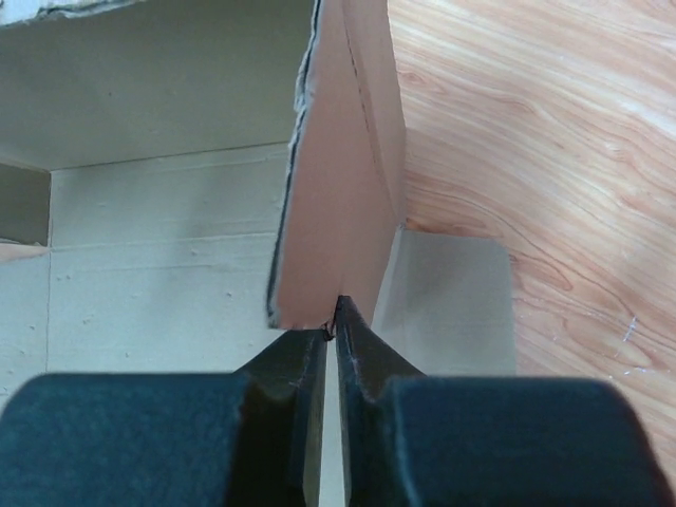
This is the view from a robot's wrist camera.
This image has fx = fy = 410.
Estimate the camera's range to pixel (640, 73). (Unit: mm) roughly 217 mm
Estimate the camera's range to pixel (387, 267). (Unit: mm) roughly 238 mm
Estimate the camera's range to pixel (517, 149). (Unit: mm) roughly 228 mm
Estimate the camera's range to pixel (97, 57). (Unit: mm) roughly 168 mm
